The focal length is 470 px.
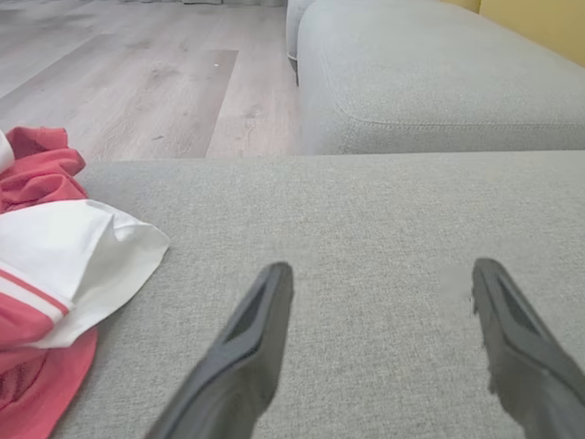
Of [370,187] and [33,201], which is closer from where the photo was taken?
[33,201]

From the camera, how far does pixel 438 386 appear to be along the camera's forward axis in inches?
8.24

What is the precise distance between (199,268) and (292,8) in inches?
69.97

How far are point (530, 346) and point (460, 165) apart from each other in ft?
1.224

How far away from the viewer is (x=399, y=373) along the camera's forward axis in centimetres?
21.7

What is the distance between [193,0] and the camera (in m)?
3.574

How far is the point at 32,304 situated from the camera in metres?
0.224

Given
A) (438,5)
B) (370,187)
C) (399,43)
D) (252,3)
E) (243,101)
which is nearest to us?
(370,187)

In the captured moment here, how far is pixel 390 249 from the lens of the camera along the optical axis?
11.72 inches

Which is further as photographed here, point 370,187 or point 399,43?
point 399,43

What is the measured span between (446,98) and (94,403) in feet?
1.976

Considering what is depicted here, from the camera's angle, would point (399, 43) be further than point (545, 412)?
Yes

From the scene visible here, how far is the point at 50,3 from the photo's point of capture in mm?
3467

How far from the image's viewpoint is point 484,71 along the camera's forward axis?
735mm

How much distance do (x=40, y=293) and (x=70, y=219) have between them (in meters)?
0.046

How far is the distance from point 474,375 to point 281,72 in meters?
1.955

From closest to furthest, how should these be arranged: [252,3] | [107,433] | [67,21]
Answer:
[107,433] → [67,21] → [252,3]

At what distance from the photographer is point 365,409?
204 mm

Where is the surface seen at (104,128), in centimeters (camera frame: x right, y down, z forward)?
(-55.2, -27.2, 151.5)

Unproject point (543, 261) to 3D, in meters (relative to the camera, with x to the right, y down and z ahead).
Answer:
(0.161, 0.027, 0.276)

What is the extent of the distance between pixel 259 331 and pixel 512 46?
1013 millimetres

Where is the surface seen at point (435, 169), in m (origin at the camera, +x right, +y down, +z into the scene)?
(0.129, -0.046, 0.410)

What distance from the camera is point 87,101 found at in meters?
1.723
